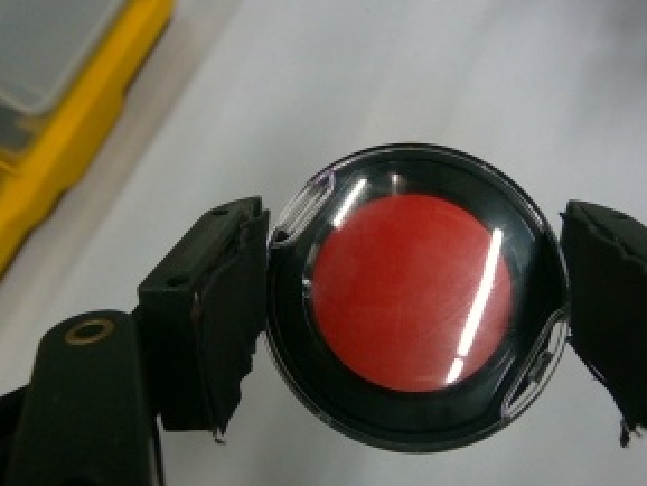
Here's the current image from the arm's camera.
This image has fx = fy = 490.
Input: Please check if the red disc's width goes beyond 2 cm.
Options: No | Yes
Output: Yes
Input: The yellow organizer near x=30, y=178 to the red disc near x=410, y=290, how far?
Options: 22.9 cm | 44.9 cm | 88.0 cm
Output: 22.9 cm
